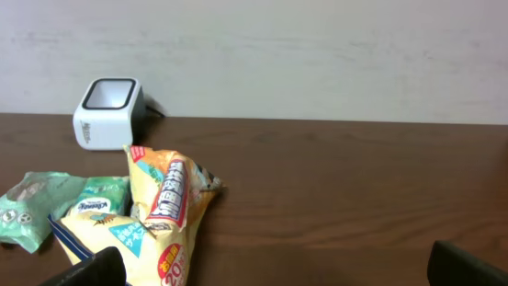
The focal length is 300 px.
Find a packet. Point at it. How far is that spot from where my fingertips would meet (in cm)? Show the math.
Where the fingertips would meet: pixel (270, 273), depth ≈ 9.5 cm
Packet: pixel (13, 220), depth ≈ 28.9 cm
Forward = object depth - fingertip depth = 28.9 - 9.5 = 19.4 cm
Right of the fingertips ≈ -25.2 cm
Down from the fingertips ≈ 2.0 cm
Distance = sqrt(forward^2 + right^2 + down^2) = sqrt(19.4^2 + (-25.2)^2 + 2.0^2) = 31.9 cm
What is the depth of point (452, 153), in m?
0.499
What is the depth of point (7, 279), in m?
0.273
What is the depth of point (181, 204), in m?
0.263
